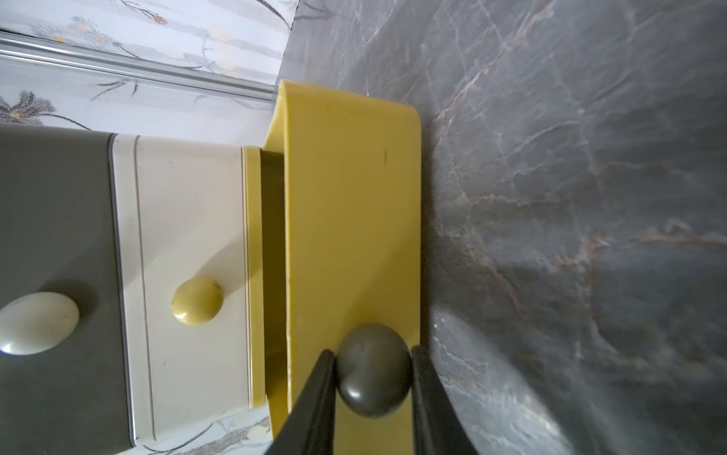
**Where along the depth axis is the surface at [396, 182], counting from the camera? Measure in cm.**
10.6 centimetres

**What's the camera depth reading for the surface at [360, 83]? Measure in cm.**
18.4 centimetres

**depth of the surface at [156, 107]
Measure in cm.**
57.9 centimetres

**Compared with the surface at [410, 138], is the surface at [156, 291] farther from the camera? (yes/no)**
Yes

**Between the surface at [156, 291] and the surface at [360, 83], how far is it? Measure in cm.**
18.8 centimetres

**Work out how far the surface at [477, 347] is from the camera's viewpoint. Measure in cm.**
10.0 centimetres

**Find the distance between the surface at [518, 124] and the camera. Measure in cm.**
8.3 centimetres

